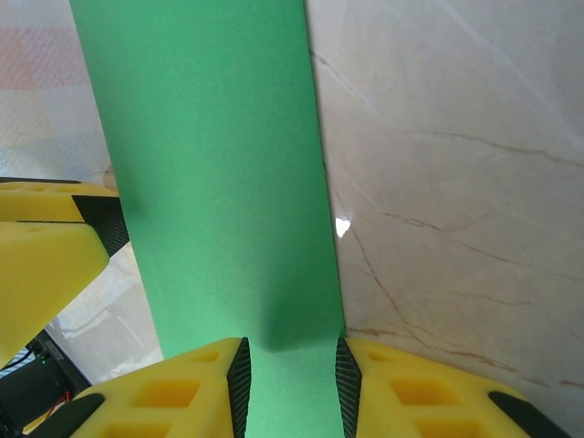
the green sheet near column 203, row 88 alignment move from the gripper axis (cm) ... left by 2, up by 6
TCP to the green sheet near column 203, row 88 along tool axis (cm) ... 3
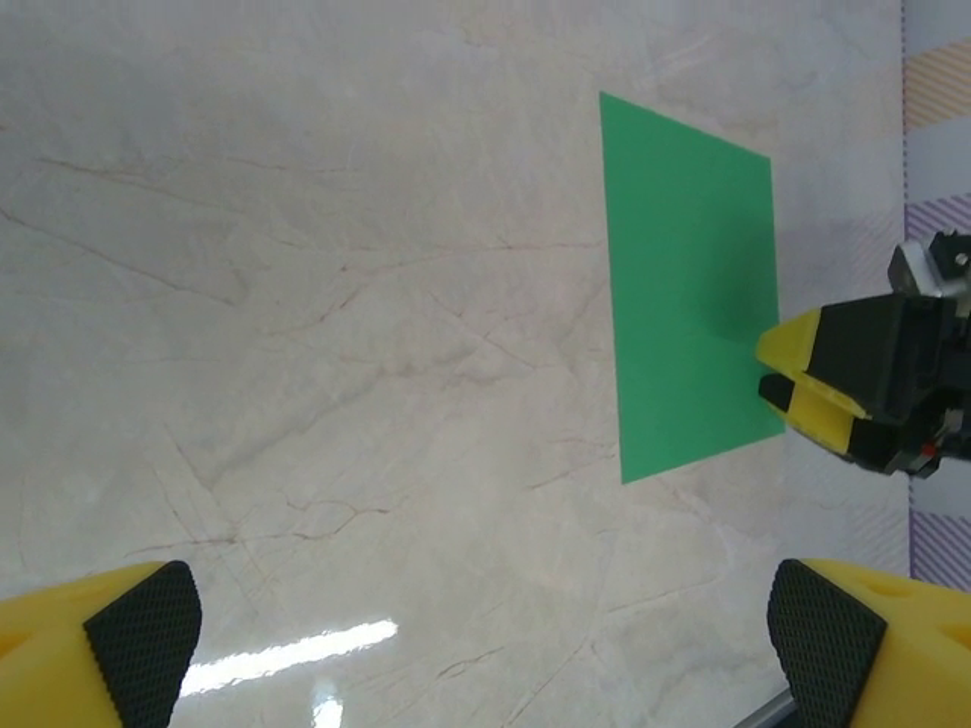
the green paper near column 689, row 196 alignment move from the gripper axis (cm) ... right by 12, up by 1
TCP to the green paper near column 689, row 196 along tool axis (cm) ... 28
